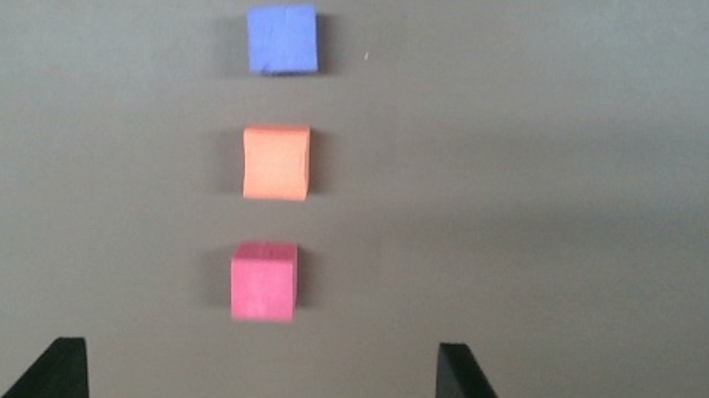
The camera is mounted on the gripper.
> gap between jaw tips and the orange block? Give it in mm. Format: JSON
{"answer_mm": 398}
